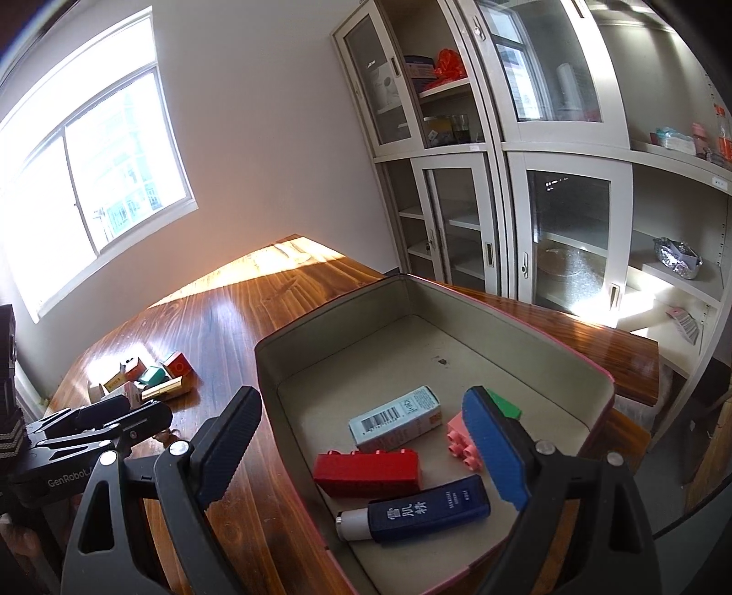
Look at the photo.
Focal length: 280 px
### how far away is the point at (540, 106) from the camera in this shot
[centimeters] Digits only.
53.0

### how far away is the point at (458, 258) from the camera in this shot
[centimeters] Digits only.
131.7

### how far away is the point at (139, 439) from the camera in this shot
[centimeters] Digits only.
12.0

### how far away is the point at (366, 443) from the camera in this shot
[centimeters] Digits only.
17.4

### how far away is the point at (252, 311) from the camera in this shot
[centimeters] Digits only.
46.3

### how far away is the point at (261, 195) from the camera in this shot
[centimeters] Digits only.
125.9

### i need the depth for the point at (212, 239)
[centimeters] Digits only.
123.0

